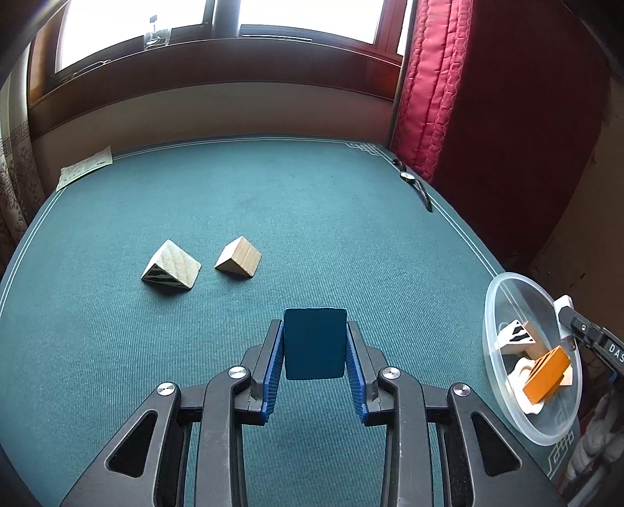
> how far away is the spot at pixel (375, 160) from the camera in this shot
A. 36.1 inches
B. 17.9 inches
B
> How far away does the spot at pixel (192, 392) sit from the point where this was shot?
A. 4.3 inches
B. 2.8 inches
B
> Compute the depth of the spot at pixel (367, 213) in camera coordinates.
A. 26.7 inches
B. 12.2 inches
B
> How far away from the viewer does the spot at pixel (174, 229) sit?
A. 9.3 inches
B. 17.1 inches
A
